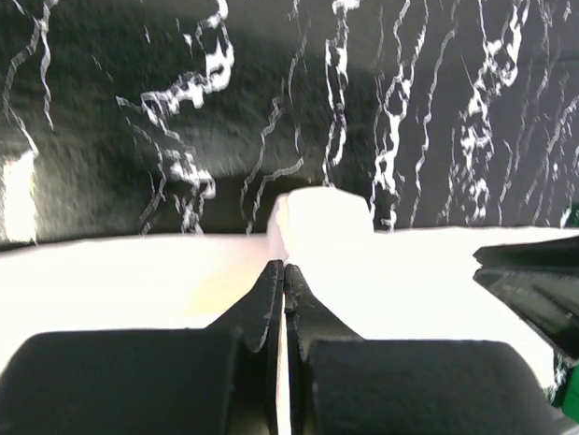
- Can you tell if point <385, 239> is closer to the camera than point <189, 79>?
= No
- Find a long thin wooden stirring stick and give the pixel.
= No long thin wooden stirring stick in view
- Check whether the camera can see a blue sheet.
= No
